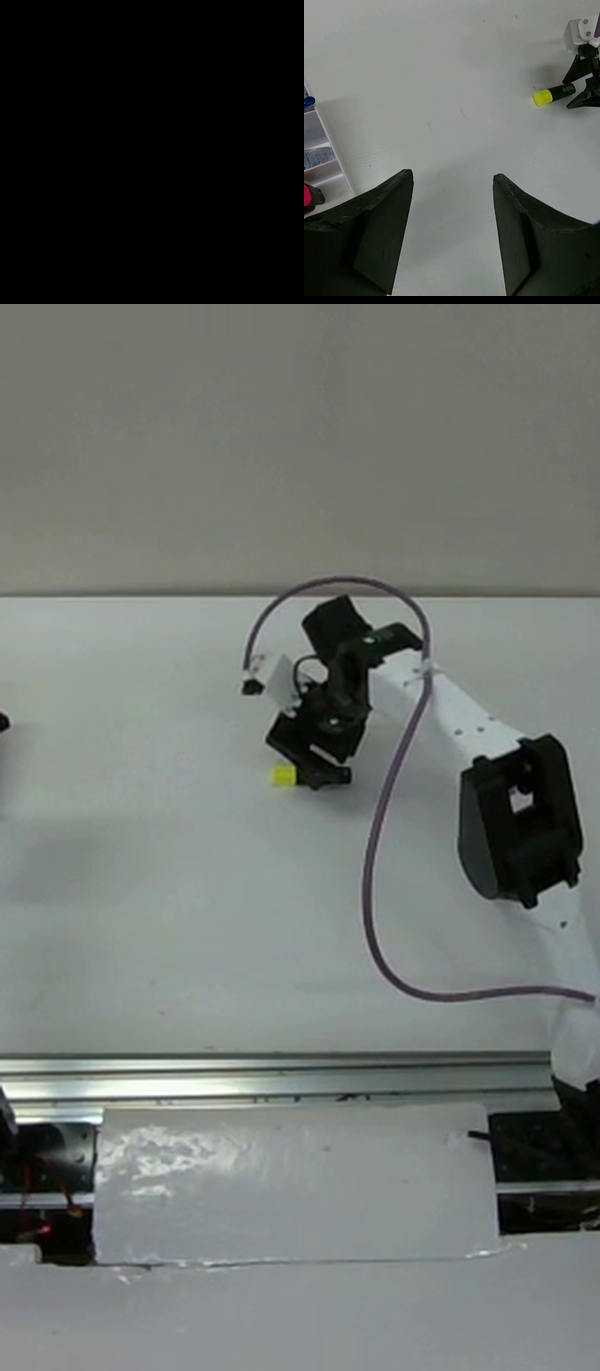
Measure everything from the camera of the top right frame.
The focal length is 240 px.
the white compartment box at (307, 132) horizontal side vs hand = Left
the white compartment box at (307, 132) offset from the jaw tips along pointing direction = 4 inches
